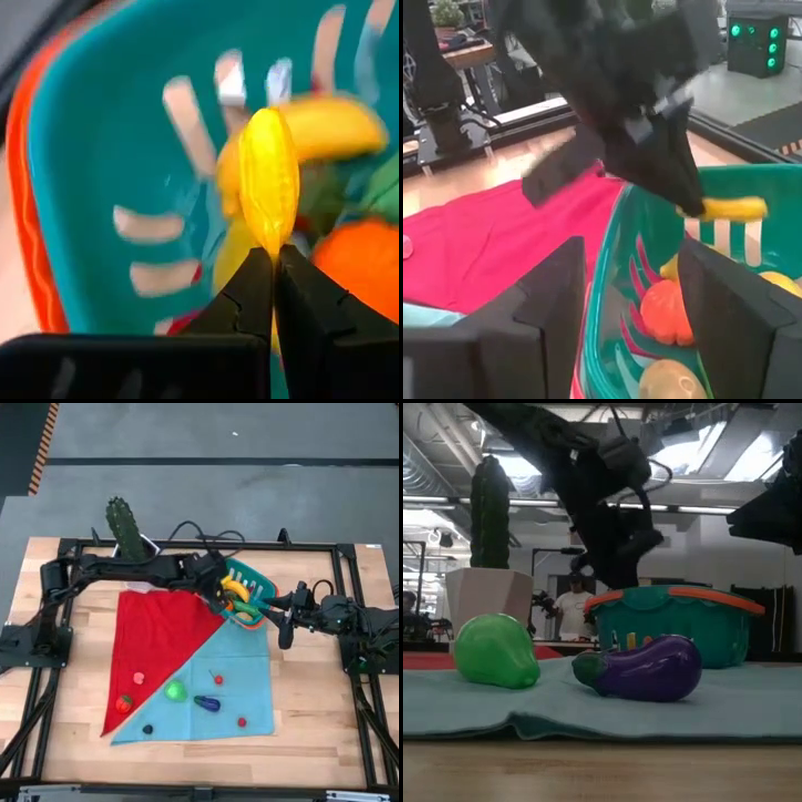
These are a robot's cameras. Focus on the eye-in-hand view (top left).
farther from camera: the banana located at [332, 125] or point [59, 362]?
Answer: banana located at [332, 125]
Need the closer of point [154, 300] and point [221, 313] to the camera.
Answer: point [221, 313]
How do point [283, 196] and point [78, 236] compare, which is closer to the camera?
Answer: point [283, 196]
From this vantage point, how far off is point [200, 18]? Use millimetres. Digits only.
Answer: 134
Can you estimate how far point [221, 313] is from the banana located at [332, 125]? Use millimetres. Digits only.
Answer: 132
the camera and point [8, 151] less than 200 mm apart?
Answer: yes
